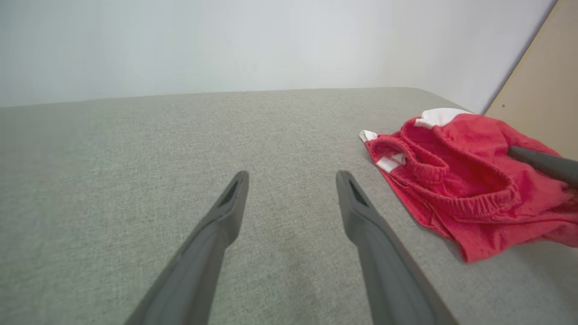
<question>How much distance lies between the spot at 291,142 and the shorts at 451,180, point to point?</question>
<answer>164 mm</answer>
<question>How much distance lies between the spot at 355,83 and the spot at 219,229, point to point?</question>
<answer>636 mm</answer>
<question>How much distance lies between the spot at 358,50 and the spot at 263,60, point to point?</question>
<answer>259 mm</answer>
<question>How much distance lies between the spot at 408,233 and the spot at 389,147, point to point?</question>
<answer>96 mm</answer>
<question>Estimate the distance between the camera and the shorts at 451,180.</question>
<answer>206 mm</answer>
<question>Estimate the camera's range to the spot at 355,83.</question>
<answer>612 mm</answer>
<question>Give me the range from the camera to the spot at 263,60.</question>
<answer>483 mm</answer>
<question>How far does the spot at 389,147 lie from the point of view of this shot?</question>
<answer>232 mm</answer>
